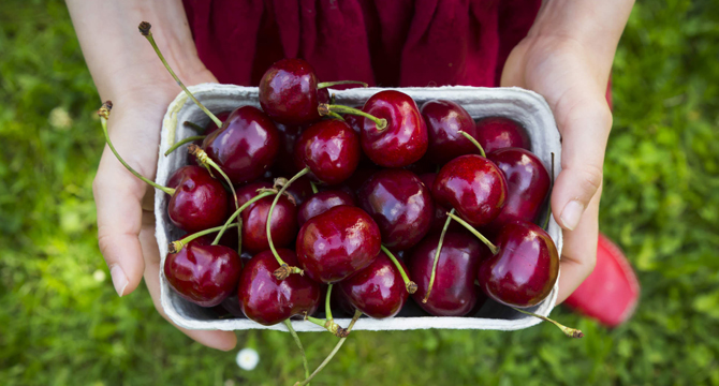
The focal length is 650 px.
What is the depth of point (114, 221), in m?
0.230
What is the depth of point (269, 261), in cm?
21.0
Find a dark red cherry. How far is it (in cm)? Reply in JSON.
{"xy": [519, 266], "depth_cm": 20.4}
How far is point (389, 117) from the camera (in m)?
0.209
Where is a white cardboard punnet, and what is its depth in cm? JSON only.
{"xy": [354, 97], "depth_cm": 23.1}
